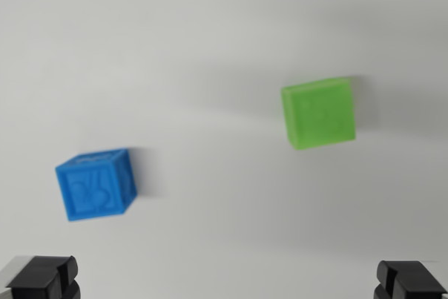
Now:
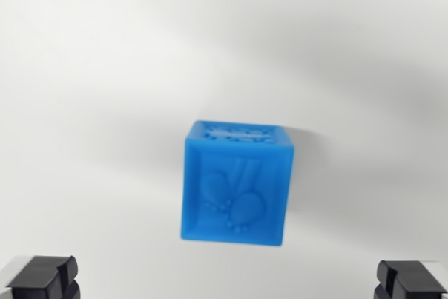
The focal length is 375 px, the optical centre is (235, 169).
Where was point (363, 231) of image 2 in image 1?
[195, 199]
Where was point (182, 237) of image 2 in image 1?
[69, 220]
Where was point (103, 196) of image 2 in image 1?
[38, 211]
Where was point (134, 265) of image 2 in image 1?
[67, 249]
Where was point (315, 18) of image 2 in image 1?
[126, 86]
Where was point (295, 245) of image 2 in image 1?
[158, 216]
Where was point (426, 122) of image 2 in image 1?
[208, 128]
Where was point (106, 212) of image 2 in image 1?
[42, 220]
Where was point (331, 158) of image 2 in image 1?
[162, 160]
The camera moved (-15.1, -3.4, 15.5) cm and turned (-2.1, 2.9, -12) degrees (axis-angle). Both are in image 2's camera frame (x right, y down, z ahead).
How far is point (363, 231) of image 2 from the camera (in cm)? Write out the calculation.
Match in image 1: (195, 199)
Lens distortion: small
Corrected for the turn = (195, 199) rotated by (2.1, -2.9, 12) degrees = (172, 174)
Shift in x = 172 - 363 = -191 px
Pixels from centre = 172 - 235 = -63 px
Depth = (focal length * move right - pixels from centre * move ahead) / shift = (375 * (-15.1) - (-63) * 15.5) / (-191) = (-5662.5 - (-976.5)) / (-191) = -4686 / (-191) = 24.5 cm
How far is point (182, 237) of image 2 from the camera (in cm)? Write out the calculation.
Match in image 1: (69, 220)
Lens distortion: small
Corrected for the turn = (69, 220) rotated by (2.1, -2.9, 12) degrees = (41, 169)
Shift in x = 41 - 182 = -141 px
Pixels from centre = 41 - 235 = -194 px
Depth = (focal length * move right - pixels from centre * move ahead) / shift = (375 * (-15.1) - (-194) * 15.5) / (-141) = (-5662.5 - (-3007)) / (-141) = -2655.5 / (-141) = 18.8 cm
